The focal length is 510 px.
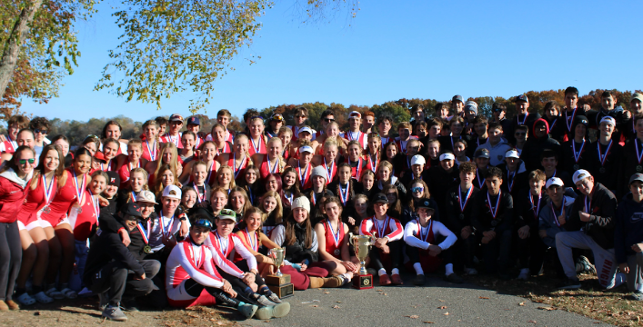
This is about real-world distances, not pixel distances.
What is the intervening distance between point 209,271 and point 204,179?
1949mm

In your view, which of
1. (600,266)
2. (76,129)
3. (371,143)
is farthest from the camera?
(76,129)

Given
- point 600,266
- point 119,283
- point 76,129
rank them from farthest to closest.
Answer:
point 76,129
point 600,266
point 119,283

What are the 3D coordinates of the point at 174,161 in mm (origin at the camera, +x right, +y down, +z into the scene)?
(-2160, -36, 7564)

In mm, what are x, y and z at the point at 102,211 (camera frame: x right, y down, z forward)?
(-2559, 555, 6060)

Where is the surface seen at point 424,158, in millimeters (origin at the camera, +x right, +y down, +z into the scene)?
(1741, -87, 8651)

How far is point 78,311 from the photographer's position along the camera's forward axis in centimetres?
557

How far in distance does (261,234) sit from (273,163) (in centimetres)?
146

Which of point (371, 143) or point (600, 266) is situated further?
point (371, 143)

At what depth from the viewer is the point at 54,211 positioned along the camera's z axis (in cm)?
623

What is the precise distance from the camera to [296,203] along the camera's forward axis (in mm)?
7485

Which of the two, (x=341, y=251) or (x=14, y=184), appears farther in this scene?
(x=341, y=251)

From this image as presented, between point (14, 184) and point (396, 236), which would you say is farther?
point (396, 236)

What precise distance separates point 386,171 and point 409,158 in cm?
73

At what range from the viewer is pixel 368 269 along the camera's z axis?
7734mm

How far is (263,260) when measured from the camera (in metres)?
6.75

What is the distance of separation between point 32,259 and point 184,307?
5.87ft

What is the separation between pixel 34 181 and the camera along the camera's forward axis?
594cm

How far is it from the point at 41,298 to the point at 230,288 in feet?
6.93

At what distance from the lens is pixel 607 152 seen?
25.8 feet

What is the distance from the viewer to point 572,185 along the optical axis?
7.97 m

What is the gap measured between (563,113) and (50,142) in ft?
27.8

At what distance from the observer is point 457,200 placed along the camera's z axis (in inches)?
319
